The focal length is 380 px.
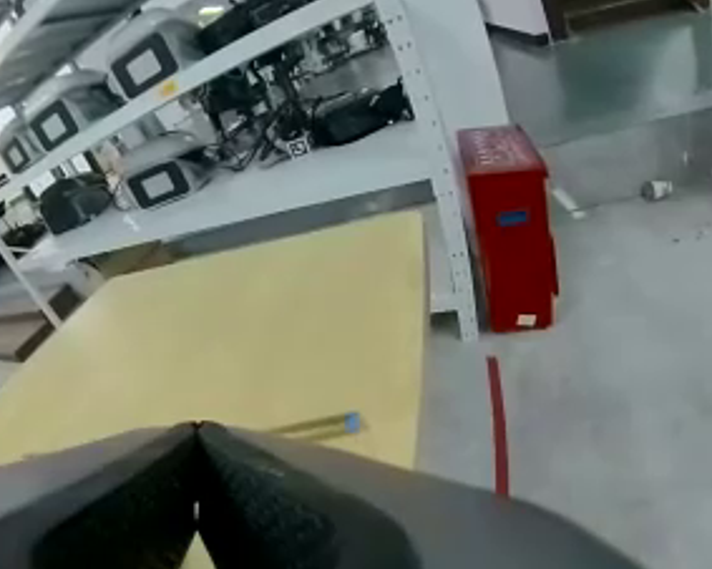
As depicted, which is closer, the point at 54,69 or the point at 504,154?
the point at 504,154

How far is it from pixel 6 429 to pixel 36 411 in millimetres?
53

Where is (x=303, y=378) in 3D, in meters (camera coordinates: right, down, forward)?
(-0.041, 0.078, 0.317)

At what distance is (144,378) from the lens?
36.4cm

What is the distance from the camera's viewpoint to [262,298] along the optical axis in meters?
0.438

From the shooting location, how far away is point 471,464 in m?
0.956

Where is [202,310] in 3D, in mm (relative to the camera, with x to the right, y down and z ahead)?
(-188, 37, 452)

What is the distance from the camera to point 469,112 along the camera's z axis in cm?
121.9

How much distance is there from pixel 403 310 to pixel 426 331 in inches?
1.09

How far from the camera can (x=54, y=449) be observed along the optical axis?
294 millimetres

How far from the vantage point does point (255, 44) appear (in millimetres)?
754

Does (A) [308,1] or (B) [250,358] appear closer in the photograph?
(B) [250,358]

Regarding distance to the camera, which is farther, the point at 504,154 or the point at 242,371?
the point at 504,154

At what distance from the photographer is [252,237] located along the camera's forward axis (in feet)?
6.215

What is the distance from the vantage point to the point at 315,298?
406 millimetres

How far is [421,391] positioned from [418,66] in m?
0.739

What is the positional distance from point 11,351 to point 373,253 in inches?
105.72

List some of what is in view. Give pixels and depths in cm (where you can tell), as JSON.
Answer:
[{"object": "squeegee", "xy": [315, 424], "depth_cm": 27.3}, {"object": "red crate", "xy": [509, 220], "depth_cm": 100.2}, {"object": "worktop", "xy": [257, 333], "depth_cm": 38.3}, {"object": "shelves", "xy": [230, 39]}]
